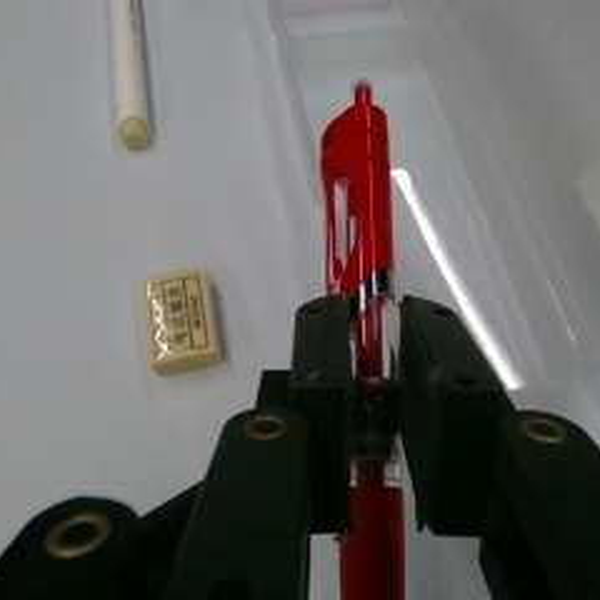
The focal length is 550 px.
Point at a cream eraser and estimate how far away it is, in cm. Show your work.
Location: (178, 303)
Edges: (171, 272), (187, 369)
Apparent size = √((187 − 171)² + (369 − 272)²) = 98 px
True size ≈ 3.4 cm
Depth = focal length × true size ÷ apparent size = 550 × 3.4 ÷ 98 = 19.1 cm
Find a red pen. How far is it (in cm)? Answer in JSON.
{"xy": [356, 163], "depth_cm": 10.1}
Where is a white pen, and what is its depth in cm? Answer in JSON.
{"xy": [128, 33], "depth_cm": 24.5}
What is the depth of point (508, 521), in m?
0.06
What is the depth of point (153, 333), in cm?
18.0
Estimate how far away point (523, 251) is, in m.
0.21
